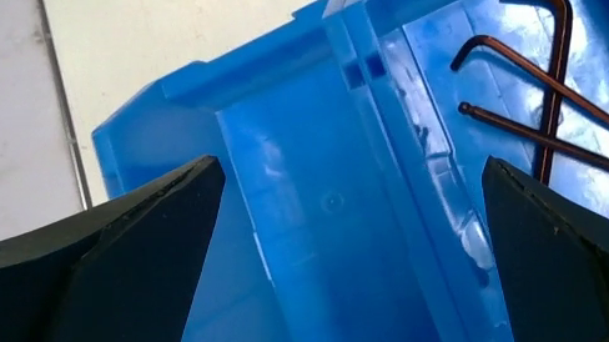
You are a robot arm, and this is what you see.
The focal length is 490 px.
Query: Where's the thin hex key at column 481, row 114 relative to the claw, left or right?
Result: It's right for the thin hex key at column 481, row 114.
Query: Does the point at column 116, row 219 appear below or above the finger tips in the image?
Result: The point at column 116, row 219 appears below the finger tips in the image.
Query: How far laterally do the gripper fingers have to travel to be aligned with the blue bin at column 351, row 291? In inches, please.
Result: Probably 0.3 inches left.
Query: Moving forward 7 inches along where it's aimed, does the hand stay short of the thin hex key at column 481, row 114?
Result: No
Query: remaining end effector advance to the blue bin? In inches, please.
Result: 1.3 inches more.
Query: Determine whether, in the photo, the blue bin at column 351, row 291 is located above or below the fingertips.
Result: The blue bin at column 351, row 291 appears below the fingertips in the photo.
